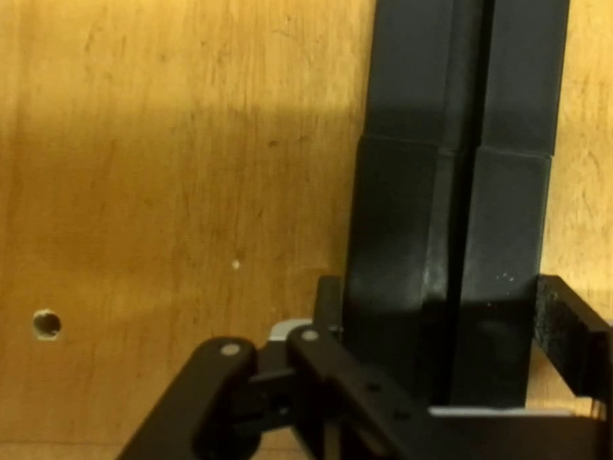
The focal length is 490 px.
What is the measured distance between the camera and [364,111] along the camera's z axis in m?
0.16

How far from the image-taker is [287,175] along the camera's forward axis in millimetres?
175

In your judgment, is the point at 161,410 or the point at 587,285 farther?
the point at 587,285

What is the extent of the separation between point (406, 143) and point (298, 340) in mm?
77

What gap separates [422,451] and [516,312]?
0.313ft

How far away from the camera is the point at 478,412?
95 mm

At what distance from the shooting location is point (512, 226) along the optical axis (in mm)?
155

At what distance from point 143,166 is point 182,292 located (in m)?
0.05

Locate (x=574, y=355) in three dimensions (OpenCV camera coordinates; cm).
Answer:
(7.3, 3.4, 12.8)

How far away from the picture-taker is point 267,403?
0.378 ft

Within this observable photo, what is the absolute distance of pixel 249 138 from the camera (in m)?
0.17

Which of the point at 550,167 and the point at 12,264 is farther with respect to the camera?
the point at 12,264

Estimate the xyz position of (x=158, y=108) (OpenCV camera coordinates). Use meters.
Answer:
(-0.051, -0.042, 0.176)

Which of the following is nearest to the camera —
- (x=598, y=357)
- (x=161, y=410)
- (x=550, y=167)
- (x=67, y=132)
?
(x=161, y=410)

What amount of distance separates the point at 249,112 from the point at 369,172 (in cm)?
4.9

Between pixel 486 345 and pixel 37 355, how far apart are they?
0.502 ft

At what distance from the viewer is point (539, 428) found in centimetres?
8.9

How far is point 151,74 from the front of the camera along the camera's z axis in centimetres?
17.6

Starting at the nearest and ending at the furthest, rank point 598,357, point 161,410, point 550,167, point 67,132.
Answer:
point 161,410 → point 598,357 → point 550,167 → point 67,132

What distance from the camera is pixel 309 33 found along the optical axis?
0.571 feet

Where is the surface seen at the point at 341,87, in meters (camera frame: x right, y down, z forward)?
(0.012, -0.050, 0.174)

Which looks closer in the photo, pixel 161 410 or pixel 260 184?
pixel 161 410
